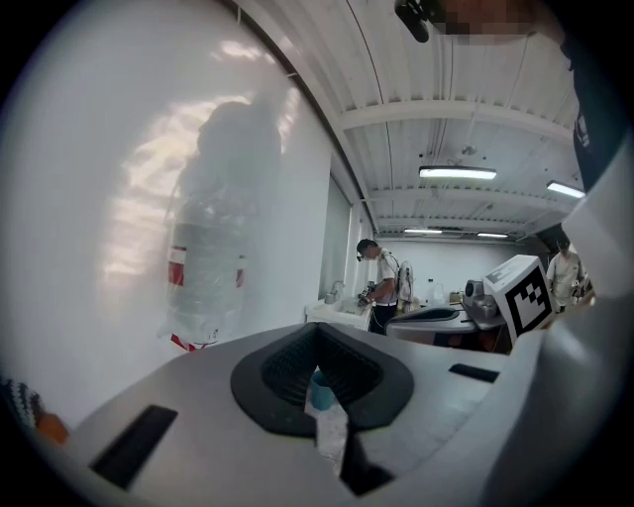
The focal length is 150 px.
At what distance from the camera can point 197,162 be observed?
463 mm

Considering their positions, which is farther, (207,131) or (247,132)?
(247,132)

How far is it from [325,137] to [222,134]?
138.7 cm

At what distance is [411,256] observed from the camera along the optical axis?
186.62 inches

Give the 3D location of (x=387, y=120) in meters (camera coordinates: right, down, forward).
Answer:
(0.758, -1.381, 1.184)

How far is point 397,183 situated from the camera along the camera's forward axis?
2.644 meters

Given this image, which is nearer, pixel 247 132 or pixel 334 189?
pixel 247 132

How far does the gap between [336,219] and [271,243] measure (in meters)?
1.691

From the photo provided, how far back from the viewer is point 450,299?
4019mm

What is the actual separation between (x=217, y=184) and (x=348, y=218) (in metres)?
2.739

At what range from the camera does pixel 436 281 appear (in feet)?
14.181

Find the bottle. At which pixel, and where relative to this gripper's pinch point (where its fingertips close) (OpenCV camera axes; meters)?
(206, 268), offset (-0.290, -0.007, 0.225)

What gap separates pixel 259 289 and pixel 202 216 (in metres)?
0.559

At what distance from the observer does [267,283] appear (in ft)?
2.813

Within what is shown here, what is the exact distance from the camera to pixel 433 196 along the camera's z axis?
8.218ft

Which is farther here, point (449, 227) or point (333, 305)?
point (449, 227)

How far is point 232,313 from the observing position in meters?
0.409

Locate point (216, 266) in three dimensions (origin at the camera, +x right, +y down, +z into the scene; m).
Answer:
(-0.265, 0.042, 0.356)
